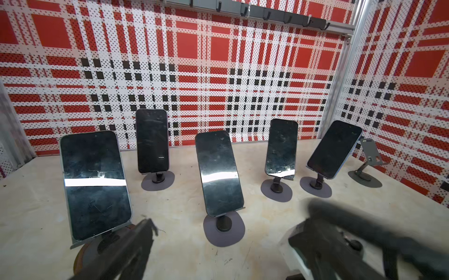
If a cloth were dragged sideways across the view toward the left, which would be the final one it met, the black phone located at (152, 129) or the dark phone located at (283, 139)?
The black phone.
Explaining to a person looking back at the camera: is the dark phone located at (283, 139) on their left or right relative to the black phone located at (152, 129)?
Left.
